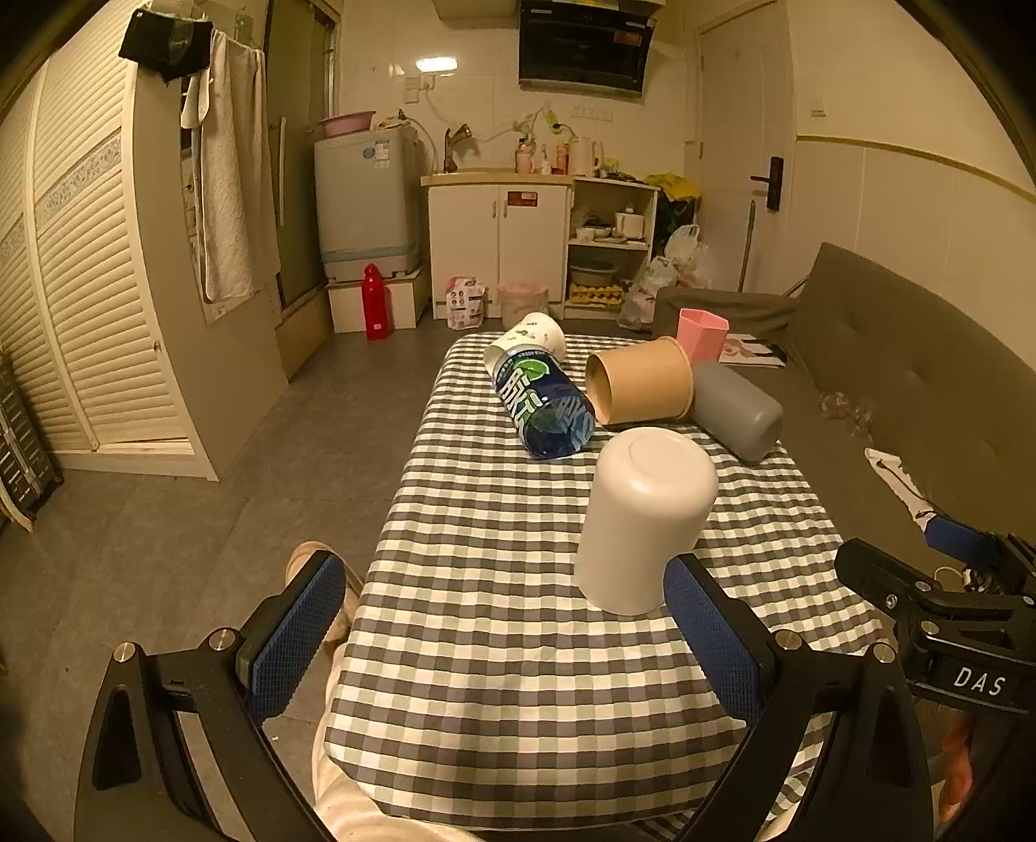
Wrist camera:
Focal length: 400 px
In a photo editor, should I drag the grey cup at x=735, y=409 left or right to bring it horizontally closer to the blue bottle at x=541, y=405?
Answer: left
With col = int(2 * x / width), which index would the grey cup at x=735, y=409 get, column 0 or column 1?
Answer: column 1
